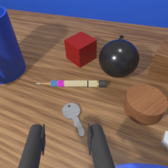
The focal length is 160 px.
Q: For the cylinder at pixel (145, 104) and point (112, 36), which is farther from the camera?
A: The farther one is point (112, 36).
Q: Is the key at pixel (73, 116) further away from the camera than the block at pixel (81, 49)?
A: nope
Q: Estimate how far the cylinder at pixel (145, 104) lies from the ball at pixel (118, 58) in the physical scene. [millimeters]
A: Just about 64 millimeters.
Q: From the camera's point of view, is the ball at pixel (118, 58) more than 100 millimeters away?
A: yep
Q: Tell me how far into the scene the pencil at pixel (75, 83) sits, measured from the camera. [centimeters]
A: I'd say 23.6 centimeters.
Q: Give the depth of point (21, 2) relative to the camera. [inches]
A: 30.1 inches or so.
